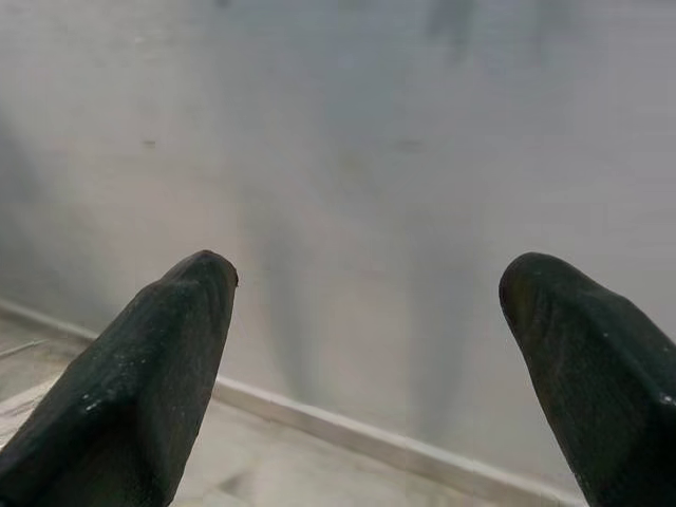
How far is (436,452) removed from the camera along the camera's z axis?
2.586 ft

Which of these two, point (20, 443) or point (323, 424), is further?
point (323, 424)

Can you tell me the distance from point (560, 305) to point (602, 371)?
14 mm

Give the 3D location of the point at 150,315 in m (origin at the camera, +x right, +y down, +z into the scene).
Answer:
(-0.030, 0.011, 0.068)

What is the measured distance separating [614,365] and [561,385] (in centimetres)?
1.5

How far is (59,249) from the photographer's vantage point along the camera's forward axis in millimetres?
952

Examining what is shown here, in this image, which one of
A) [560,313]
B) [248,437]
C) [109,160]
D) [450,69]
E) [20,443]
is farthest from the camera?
[248,437]

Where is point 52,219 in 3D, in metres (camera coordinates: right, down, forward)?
(-0.597, -0.061, 0.895)

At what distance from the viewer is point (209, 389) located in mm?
86

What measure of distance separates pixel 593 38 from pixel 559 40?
25mm

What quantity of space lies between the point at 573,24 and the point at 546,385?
38.0 centimetres

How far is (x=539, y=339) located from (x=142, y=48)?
2.023 ft

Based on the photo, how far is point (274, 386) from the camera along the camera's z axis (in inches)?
35.00

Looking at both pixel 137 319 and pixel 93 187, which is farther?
pixel 93 187

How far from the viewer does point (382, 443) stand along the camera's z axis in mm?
825

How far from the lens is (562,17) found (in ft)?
1.16

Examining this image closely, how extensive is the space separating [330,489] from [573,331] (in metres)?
0.88

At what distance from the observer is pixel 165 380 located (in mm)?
63

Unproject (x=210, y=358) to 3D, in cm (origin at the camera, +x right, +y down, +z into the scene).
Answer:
(-2.5, 2.2, 8.4)

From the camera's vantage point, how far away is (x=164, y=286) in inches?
3.07

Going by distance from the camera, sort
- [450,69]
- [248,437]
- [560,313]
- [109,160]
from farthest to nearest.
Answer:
[248,437] → [109,160] → [450,69] → [560,313]

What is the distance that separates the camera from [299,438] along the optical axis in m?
0.91
